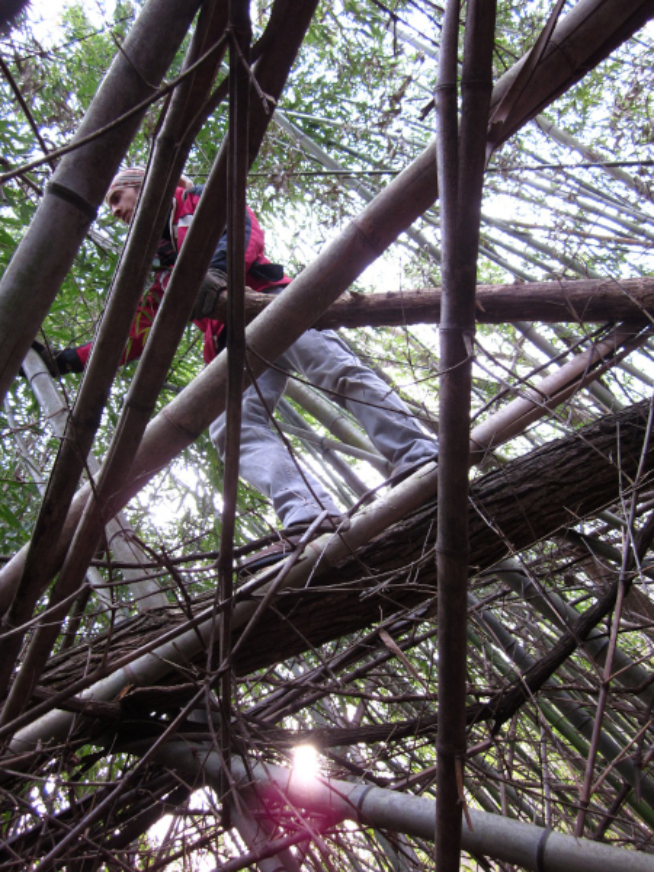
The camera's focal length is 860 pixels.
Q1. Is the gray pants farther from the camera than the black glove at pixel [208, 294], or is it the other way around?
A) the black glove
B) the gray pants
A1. B)

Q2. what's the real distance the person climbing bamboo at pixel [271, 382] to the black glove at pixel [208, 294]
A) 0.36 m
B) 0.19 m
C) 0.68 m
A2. C)

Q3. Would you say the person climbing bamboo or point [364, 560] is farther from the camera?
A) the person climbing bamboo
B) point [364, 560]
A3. A)

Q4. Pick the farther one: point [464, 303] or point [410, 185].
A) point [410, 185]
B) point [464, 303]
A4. A)

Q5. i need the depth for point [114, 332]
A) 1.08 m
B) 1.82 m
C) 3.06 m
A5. B)

